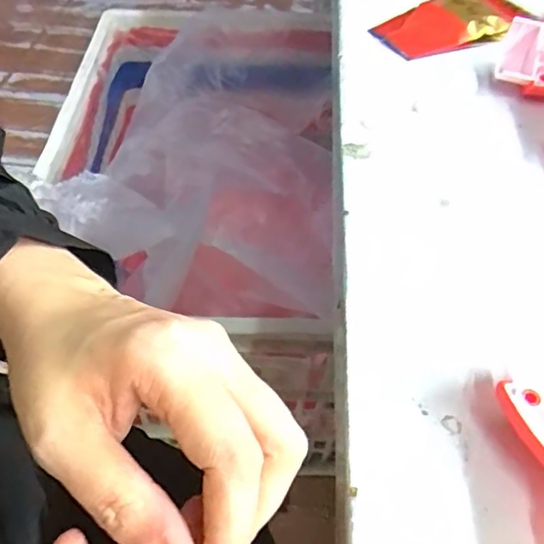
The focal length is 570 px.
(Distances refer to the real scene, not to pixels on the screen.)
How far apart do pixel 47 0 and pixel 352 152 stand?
2533mm

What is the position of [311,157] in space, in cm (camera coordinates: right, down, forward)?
(5.0, -15.0, 73.8)

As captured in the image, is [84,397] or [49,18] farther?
[49,18]

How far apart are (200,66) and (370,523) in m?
1.074

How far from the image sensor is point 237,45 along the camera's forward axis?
4.017 feet

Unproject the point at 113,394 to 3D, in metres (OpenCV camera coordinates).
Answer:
(-0.051, 0.039, 0.183)

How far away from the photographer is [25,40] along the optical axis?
2.025 meters

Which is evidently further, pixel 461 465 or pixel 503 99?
pixel 503 99

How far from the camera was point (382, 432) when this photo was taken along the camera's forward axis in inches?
8.48

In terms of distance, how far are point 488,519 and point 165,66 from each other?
99.7cm

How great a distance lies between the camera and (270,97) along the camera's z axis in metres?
1.278

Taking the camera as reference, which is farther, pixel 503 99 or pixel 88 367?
pixel 503 99

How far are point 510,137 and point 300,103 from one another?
0.986m

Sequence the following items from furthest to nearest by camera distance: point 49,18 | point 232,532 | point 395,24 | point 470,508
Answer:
point 49,18 → point 395,24 → point 470,508 → point 232,532

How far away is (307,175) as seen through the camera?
2.462 ft

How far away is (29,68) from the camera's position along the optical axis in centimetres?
196.1

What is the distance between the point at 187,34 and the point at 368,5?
613 mm

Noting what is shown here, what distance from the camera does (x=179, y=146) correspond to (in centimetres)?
66.6

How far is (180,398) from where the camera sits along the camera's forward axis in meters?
0.171

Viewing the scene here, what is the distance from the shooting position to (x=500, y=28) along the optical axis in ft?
1.391

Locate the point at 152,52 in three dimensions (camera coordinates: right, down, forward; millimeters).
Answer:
(-268, -490, 1233)

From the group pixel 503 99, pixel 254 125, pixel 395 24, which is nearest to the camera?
pixel 503 99

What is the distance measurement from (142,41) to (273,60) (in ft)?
0.975
